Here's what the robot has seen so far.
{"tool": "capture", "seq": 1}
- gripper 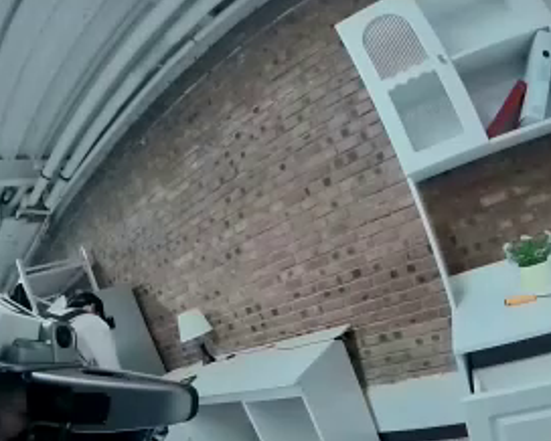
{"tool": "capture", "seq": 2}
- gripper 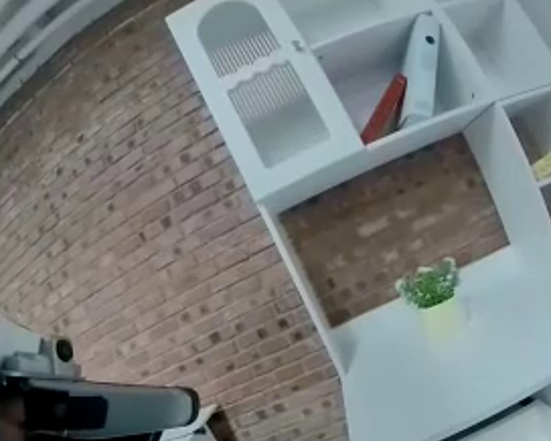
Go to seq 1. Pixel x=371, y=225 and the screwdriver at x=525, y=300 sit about 0.77 m from each other.
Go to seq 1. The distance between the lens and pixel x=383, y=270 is 1.38 m.
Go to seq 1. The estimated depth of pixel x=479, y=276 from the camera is 1.09 m.
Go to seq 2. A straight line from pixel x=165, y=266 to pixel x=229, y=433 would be 0.72 m long.
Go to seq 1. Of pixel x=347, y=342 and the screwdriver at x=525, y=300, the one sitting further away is pixel x=347, y=342.
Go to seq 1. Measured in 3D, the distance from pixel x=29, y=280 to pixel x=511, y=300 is 3.34 m.
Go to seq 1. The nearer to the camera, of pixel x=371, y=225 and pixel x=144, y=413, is pixel x=144, y=413.
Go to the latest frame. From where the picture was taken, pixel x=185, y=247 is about 1.13 m away.
